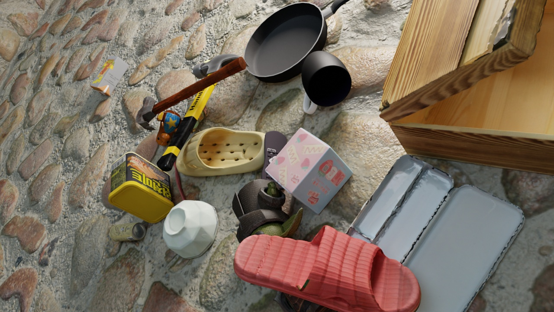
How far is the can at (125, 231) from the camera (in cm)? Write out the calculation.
Edges: (108, 233), (146, 231)
Real size parallel to the image plane ~ 8.3 cm
Apparent size = sqrt((146 - 108)**2 + (233 - 231)**2) = 38 px
Focal length ~ 400 px
Distance from the camera = focal length * real size / apparent size = 400 * 8.3 / 38 = 87.4 cm
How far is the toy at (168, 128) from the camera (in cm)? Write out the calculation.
Edges: (174, 111), (158, 144)
Real size parallel to the image plane ~ 9.1 cm
Apparent size = sqrt((174 - 158)**2 + (144 - 111)**2) = 37 px
Distance from the camera = focal length * real size / apparent size = 400 * 9.1 / 37 = 98.4 cm
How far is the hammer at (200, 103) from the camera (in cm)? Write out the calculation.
Edges: (241, 56), (159, 168)
Real size parallel to the image plane ~ 30.1 cm
Apparent size = sqrt((241 - 159)**2 + (168 - 56)**2) = 139 px
Distance from the camera = focal length * real size / apparent size = 400 * 30.1 / 139 = 86.6 cm
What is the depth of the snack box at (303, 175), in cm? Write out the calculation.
Edges: (282, 147), (336, 193)
Real size parallel to the image plane ~ 11.6 cm
Apparent size = sqrt((336 - 282)**2 + (193 - 147)**2) = 71 px
Distance from the camera = focal length * real size / apparent size = 400 * 11.6 / 71 = 65.4 cm
